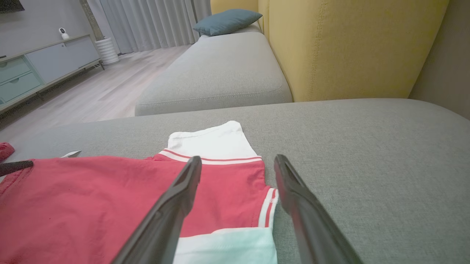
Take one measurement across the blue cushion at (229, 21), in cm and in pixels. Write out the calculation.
Actual size ≈ 60.7 cm
Edges: (193, 26), (260, 17)
Size in pixels = sqrt((260 - 193)^2 + (26 - 17)^2) = 68 px
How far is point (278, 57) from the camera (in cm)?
87.1
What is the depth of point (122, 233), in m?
0.20
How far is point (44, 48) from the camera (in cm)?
184.8
